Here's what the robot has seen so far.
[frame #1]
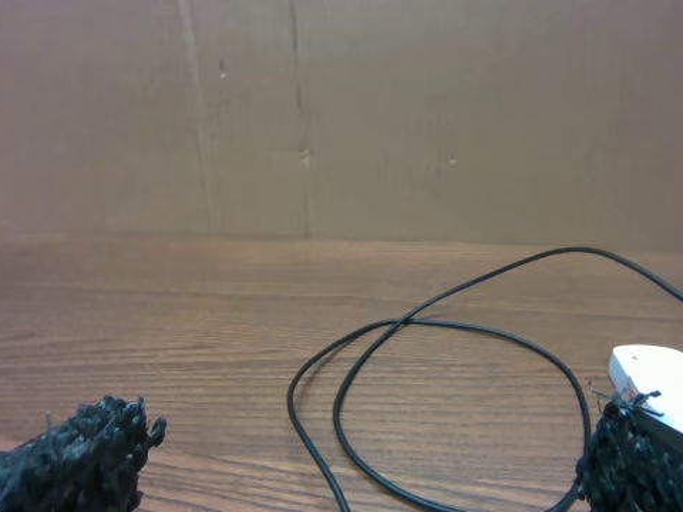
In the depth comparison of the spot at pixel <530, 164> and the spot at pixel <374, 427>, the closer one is the spot at pixel <374, 427>.
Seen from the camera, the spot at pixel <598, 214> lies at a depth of 22.6 inches.
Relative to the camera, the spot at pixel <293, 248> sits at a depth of 25.0 inches.
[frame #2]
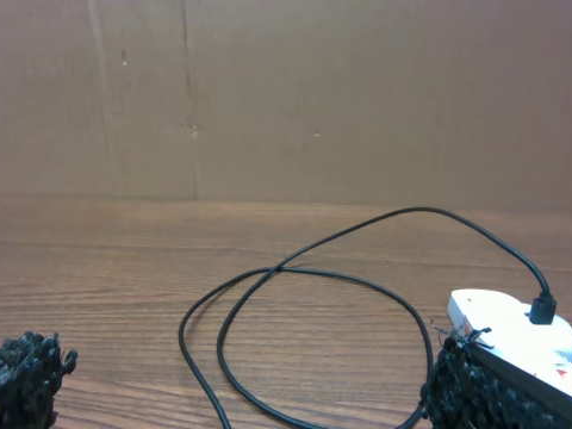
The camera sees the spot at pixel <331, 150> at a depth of 24.0 inches.
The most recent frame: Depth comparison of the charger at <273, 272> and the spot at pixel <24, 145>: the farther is the spot at pixel <24, 145>.
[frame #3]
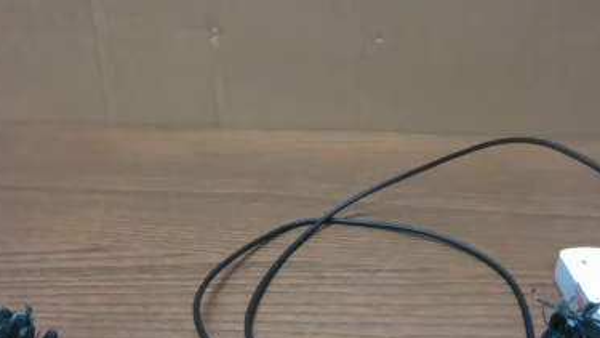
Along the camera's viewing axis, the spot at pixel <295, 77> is 24.4 inches out.
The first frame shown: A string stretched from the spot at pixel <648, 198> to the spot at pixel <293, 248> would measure 18.2 inches.
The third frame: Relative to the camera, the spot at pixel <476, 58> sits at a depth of 23.1 inches.
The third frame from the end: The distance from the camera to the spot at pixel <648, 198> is 21.8 inches.
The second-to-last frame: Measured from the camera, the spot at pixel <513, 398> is 2.9 inches away.
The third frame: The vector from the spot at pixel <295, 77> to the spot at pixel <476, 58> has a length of 8.2 inches.
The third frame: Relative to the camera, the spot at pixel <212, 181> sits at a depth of 21.0 inches.
